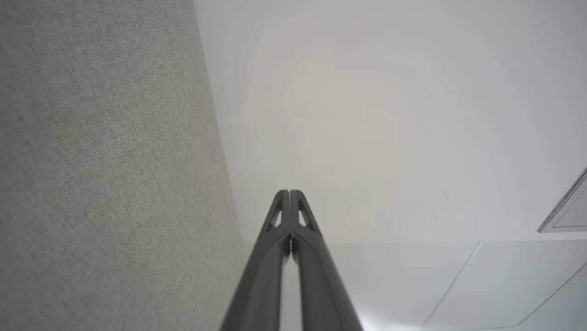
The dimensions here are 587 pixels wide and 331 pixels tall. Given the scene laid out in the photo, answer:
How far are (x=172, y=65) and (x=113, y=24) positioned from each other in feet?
0.270

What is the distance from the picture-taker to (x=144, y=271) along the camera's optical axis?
19.4 cm

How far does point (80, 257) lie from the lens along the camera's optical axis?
0.450ft

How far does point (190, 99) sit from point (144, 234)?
16.6 centimetres

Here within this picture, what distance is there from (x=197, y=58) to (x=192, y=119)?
9.6 cm

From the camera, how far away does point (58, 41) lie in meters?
0.120

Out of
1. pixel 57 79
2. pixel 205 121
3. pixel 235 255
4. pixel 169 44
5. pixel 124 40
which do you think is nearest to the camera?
pixel 57 79

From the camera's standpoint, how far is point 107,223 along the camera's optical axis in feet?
0.513

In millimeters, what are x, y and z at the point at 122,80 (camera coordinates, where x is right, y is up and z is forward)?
(-133, 66, 169)

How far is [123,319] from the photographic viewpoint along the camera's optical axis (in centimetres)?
17.3

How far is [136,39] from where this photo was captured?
7.21 inches

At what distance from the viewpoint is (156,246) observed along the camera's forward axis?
0.210m

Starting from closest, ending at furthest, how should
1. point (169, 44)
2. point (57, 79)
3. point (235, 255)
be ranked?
point (57, 79)
point (169, 44)
point (235, 255)

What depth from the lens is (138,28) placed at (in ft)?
0.609

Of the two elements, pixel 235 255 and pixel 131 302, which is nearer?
pixel 131 302

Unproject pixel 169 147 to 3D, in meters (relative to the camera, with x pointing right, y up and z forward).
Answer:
(-0.127, 0.019, 0.230)

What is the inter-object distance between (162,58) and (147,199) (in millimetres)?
141

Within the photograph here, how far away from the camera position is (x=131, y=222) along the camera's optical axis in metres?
0.179

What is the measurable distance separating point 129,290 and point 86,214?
7.9 centimetres

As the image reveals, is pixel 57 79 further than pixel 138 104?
No

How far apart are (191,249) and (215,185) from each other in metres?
0.111

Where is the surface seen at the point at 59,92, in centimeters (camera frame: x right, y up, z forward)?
(-13.6, 4.2, 12.3)

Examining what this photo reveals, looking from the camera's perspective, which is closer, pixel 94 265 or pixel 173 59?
pixel 94 265
